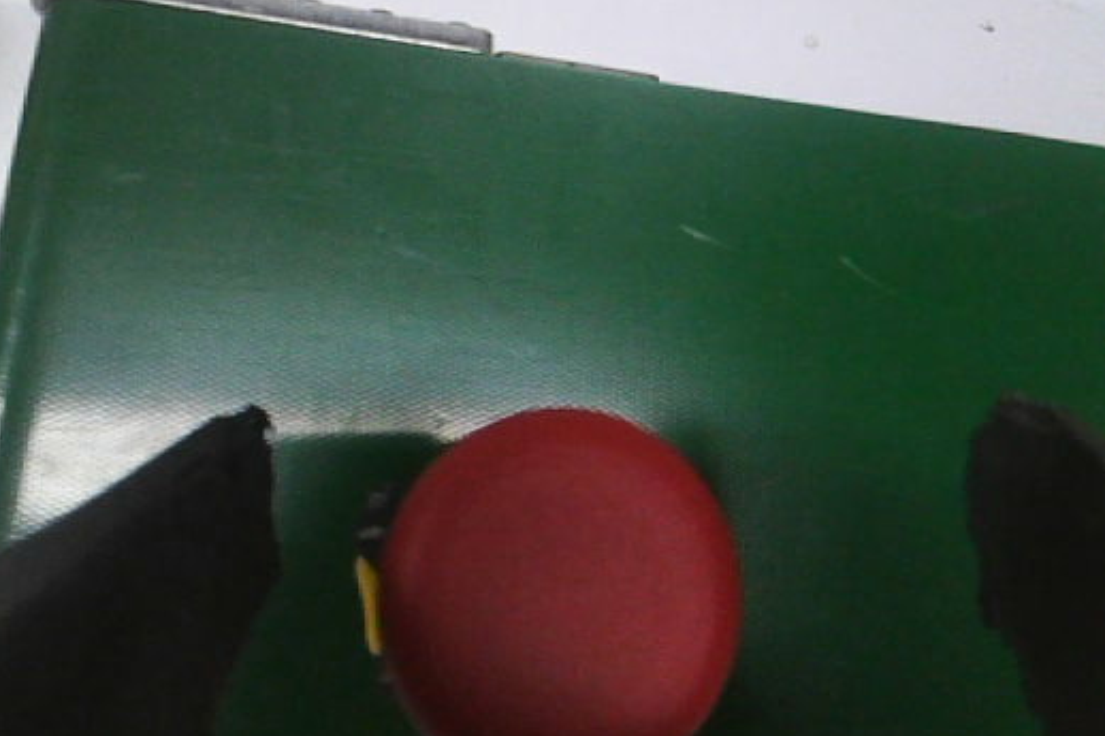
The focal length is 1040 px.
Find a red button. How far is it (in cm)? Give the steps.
Pixel: (562, 600)
Endpoints: (382, 602), (739, 602)
Size in the image = 739 - 382 = 357 px
Actual size ~ 4.1 cm
Distance = focal length * actual size / size in the image = 1040 * 4.1 / 357 = 11.9 cm
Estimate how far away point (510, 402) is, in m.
0.18
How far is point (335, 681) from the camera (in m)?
0.17
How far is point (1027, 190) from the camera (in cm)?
21.5
